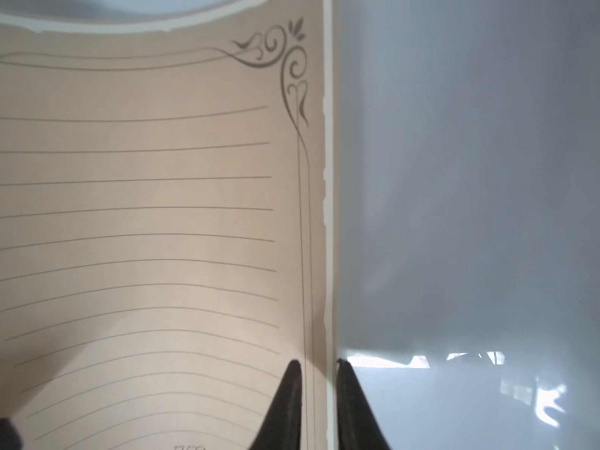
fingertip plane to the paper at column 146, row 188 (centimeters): 3.3
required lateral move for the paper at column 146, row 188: left
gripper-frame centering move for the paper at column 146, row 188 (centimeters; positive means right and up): (-6.8, 5.6)
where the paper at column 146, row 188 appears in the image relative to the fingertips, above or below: above
